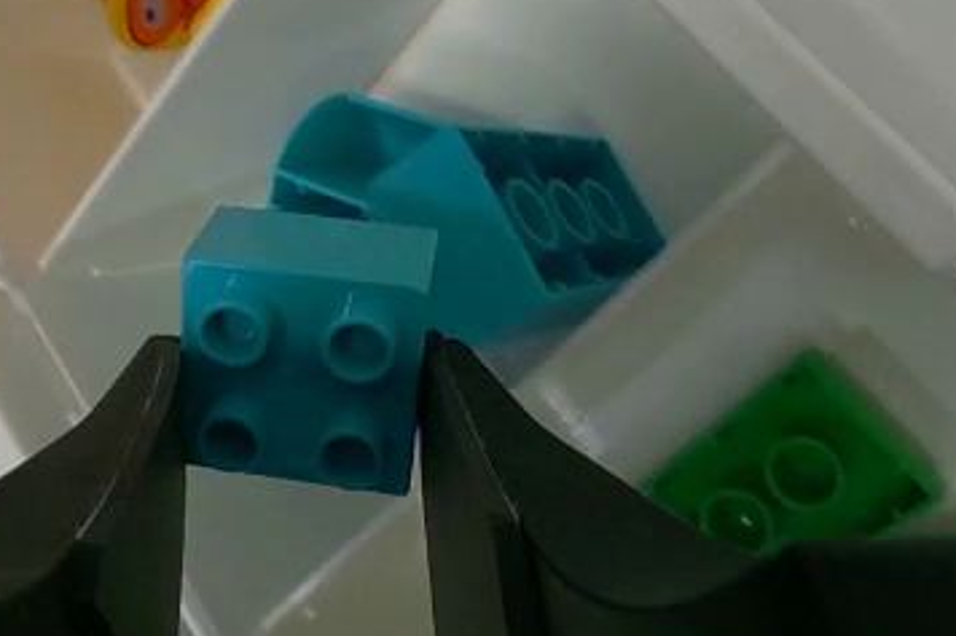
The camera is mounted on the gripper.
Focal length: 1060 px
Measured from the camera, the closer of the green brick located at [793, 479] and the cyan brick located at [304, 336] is the cyan brick.
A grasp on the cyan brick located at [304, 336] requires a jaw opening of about 3.0 centimetres.
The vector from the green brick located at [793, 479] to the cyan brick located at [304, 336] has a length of 10.8 centimetres.
